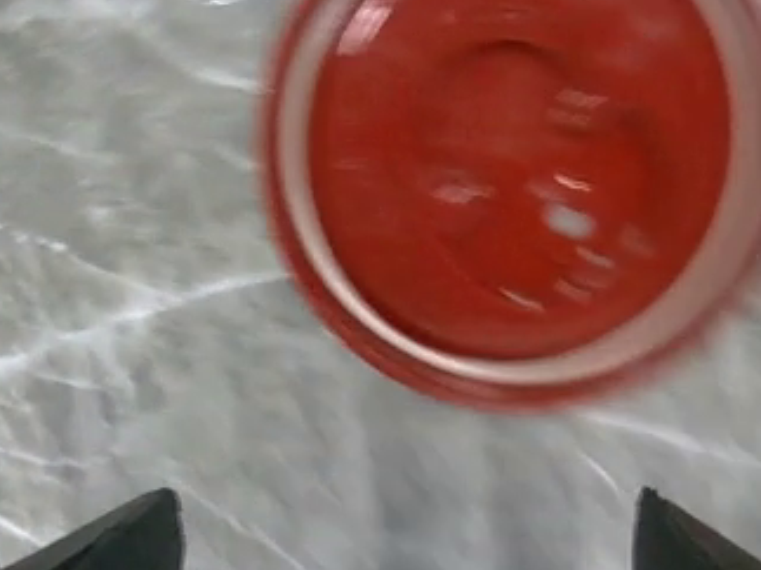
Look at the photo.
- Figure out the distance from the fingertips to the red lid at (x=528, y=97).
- 10.9 cm
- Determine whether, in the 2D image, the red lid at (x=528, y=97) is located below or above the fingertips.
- above
